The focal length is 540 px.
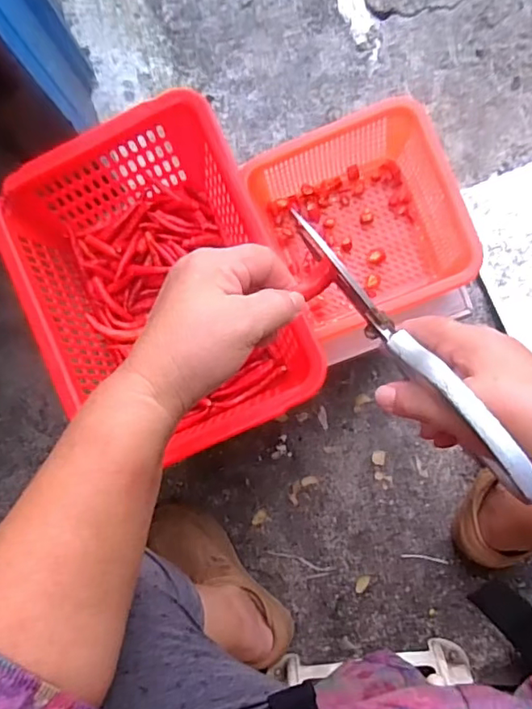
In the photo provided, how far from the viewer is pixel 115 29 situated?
82.7 centimetres

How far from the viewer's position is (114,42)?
0.82 metres

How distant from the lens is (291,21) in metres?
0.85

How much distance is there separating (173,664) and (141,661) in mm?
26

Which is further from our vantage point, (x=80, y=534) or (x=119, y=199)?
(x=119, y=199)

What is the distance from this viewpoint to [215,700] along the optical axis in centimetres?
35.4

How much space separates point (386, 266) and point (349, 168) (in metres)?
0.10

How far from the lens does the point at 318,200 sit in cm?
54.9

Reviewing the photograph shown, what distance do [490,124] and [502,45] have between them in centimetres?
11.5

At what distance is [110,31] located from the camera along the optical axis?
0.82 m

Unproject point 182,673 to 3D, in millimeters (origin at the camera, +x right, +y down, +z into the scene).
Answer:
(-58, 223, 352)

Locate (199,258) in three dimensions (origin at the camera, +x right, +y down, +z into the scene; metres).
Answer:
(-0.036, -0.050, 0.305)

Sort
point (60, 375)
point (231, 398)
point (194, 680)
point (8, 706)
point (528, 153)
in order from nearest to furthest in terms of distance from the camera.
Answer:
point (8, 706), point (194, 680), point (60, 375), point (231, 398), point (528, 153)

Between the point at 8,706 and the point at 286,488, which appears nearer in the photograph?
the point at 8,706

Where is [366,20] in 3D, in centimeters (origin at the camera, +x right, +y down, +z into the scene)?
(14.3, -46.6, 84.7)

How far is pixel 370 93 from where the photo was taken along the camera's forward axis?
0.82m

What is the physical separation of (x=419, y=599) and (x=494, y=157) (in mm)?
611

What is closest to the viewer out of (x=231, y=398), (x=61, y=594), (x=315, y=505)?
(x=61, y=594)

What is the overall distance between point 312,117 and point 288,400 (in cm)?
52.6

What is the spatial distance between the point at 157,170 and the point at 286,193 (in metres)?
0.13

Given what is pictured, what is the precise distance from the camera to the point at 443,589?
67.9 cm

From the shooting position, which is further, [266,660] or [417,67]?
[417,67]

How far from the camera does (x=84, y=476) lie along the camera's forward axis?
0.865ft
